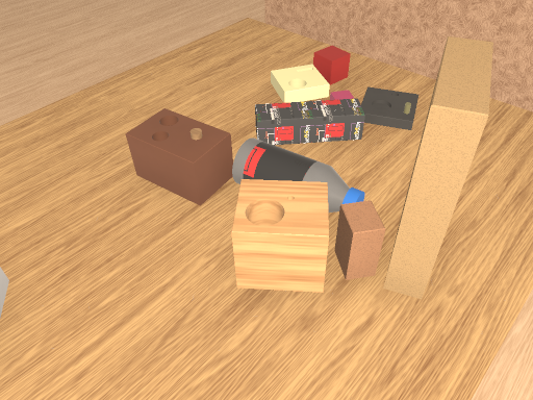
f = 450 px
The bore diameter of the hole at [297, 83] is 27 mm.
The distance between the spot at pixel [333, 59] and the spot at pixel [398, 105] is 127 mm.
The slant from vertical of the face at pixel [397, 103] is 89 deg.
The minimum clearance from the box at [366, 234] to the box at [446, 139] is 10 mm.
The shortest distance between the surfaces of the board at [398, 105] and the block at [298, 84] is 54 mm.
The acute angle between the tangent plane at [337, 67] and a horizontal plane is 90 deg.
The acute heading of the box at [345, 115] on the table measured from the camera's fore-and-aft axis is 86 deg.
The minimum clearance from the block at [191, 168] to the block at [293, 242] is 70 mm.
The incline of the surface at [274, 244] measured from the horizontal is 90 deg.
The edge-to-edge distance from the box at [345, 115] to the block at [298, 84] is 60 mm.
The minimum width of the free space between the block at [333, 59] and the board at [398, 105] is 58 mm.
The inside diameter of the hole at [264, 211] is 34 mm.
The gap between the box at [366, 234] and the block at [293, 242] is 12 mm.
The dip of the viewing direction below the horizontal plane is 43 deg.
